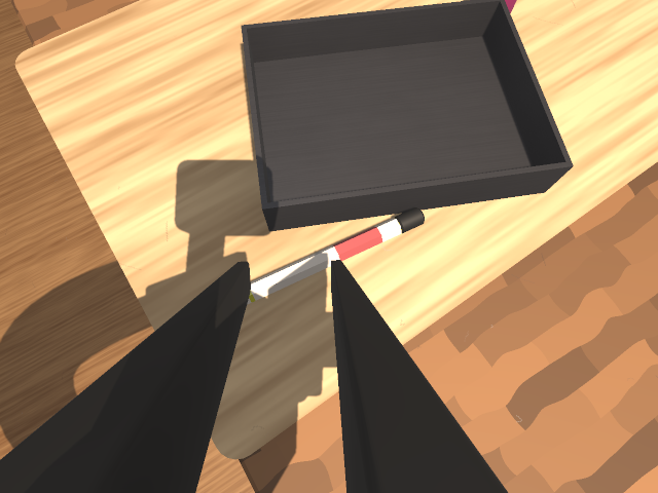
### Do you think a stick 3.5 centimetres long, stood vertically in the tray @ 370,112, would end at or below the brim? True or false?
False

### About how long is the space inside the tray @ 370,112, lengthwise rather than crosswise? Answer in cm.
13.0

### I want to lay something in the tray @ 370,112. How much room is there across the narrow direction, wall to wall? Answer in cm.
9.6

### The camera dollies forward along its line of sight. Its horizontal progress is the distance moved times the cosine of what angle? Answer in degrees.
70

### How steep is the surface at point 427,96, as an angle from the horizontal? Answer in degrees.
0

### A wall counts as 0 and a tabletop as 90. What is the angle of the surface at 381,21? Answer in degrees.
0

